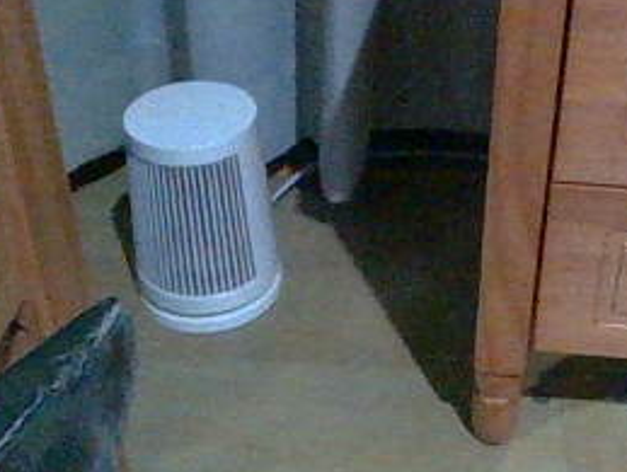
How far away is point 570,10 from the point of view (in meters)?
0.509

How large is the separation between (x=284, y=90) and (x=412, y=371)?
271 mm

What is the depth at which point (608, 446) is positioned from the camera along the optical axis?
740 mm

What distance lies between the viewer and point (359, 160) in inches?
36.17

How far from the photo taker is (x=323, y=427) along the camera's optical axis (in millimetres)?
786

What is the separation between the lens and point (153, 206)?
0.847 m

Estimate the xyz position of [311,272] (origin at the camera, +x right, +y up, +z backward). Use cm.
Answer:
(0.0, -3.3, -93.6)

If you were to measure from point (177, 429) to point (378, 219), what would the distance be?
31.1cm

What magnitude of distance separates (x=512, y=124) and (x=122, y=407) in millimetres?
473

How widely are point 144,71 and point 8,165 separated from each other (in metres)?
0.380

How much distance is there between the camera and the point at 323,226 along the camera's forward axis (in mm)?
992

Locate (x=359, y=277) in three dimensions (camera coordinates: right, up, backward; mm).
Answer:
(45, -38, -924)

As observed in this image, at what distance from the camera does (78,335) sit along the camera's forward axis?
0.316ft

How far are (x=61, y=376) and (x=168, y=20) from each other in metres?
0.803

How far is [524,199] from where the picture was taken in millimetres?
583

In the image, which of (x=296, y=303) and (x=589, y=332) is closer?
(x=589, y=332)

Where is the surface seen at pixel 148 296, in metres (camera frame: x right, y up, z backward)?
(-0.147, -0.053, -0.914)

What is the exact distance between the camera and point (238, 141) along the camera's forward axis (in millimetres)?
828

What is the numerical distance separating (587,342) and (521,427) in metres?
0.140
